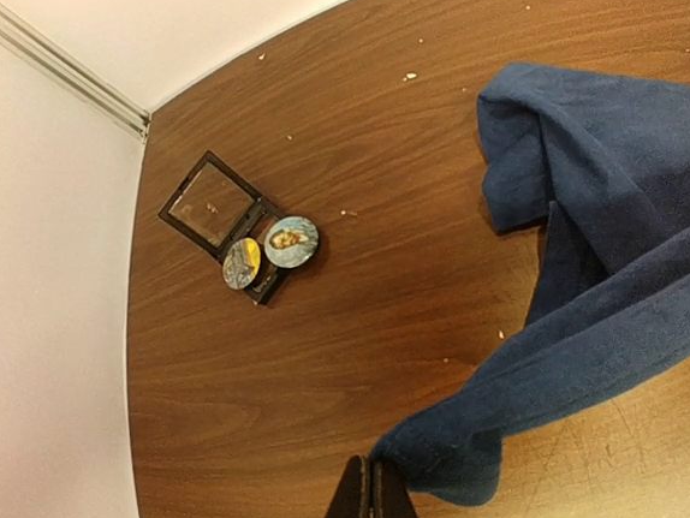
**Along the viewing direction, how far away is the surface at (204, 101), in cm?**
It's 47.1 centimeters away.

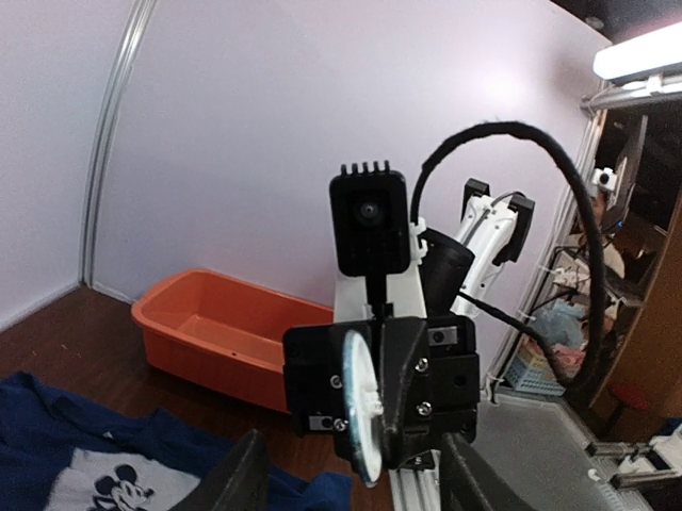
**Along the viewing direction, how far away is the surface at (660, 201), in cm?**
It's 241.2 centimeters away.

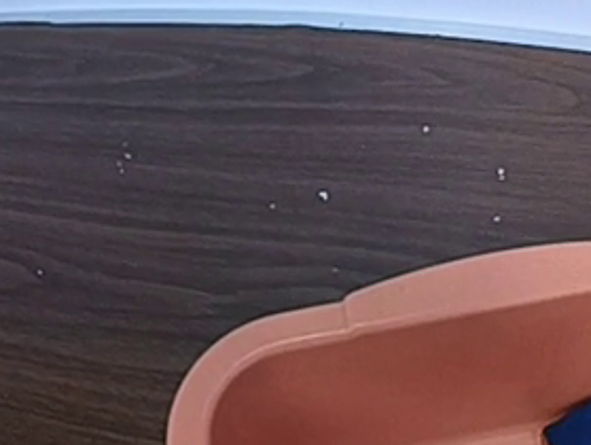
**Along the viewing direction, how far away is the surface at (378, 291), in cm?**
It's 27.5 centimeters away.

